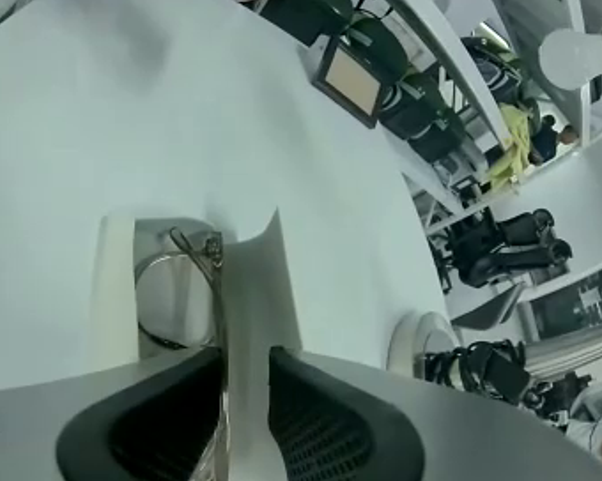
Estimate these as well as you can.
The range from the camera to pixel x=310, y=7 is 598 mm.
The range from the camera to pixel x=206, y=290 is 156 mm.
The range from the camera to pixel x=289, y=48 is 432 mm.
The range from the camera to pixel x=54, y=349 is 90 mm.
